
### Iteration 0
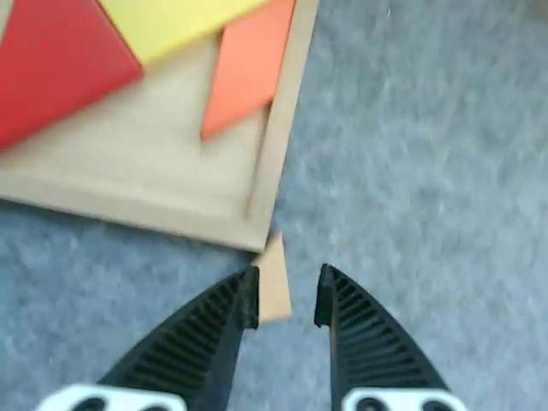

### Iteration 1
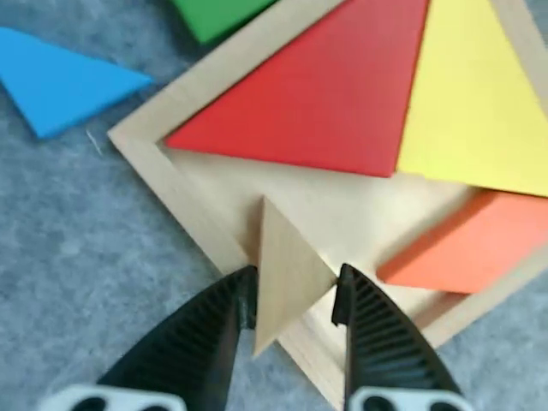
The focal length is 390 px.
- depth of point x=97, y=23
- Approx. 11.0 centimeters
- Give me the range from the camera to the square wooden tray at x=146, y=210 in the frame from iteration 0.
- Approx. 15.3 centimeters
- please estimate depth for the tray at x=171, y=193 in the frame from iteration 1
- Approx. 11.6 centimeters
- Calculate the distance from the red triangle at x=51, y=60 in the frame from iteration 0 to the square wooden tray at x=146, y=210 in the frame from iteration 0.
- Approx. 6.6 centimeters
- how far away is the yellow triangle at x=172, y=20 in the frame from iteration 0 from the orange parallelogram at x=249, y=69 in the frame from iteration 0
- Approx. 3.5 centimeters
